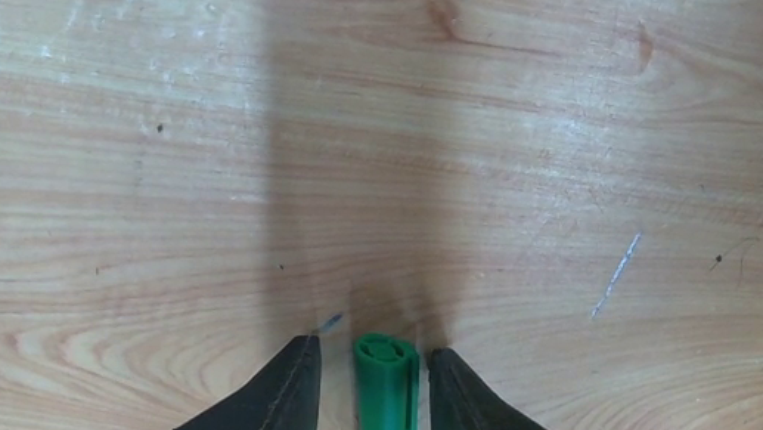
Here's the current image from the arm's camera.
- fingertips → the green marker cap near 388,359: 0.008 m
